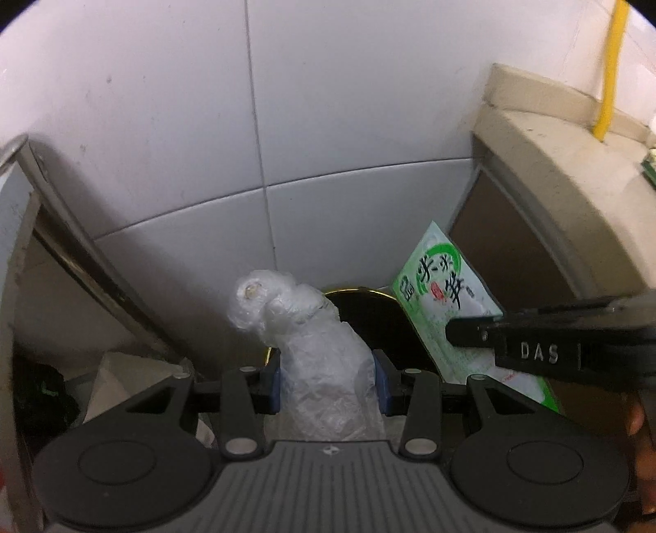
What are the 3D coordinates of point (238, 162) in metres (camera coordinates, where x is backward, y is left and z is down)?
(-0.204, 0.066, -0.088)

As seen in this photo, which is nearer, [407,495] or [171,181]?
[407,495]

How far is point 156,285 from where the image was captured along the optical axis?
28.4 centimetres

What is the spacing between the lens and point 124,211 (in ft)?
0.65

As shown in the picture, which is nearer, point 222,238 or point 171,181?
point 171,181

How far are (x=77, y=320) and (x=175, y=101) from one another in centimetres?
27.5

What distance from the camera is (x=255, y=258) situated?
30.3 cm

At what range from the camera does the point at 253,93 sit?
0.532ft

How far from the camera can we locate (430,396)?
7.9 centimetres

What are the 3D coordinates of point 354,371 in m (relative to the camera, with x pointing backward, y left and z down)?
(-0.108, -0.009, 0.032)

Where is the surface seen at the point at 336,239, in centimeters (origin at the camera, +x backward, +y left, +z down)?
(-32.0, -0.9, -4.6)

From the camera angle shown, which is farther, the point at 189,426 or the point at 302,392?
the point at 302,392

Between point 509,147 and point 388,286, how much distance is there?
11.06 inches

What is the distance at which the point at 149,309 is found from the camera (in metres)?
0.30

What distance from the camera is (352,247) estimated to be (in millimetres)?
340

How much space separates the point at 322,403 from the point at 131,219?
21.2 centimetres

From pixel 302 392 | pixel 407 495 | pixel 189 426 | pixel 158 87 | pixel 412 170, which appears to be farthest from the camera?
pixel 412 170

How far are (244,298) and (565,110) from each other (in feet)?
1.16

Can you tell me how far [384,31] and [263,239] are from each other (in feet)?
0.69

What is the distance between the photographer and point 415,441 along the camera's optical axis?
0.197ft

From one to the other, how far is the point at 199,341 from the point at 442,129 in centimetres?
40.7

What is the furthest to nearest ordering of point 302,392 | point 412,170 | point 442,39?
point 412,170, point 442,39, point 302,392

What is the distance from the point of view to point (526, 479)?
4.3 cm
